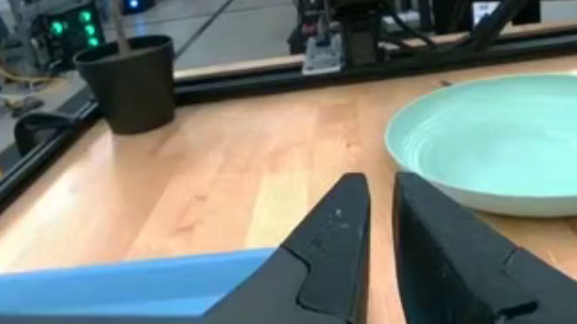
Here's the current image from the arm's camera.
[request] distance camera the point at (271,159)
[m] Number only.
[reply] 0.581
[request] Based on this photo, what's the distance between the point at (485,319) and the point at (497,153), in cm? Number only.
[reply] 46.6
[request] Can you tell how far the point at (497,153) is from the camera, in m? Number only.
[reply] 0.497
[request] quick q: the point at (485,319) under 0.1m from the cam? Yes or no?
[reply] Yes
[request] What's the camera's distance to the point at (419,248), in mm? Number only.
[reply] 85
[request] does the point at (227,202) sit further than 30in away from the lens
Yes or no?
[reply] No
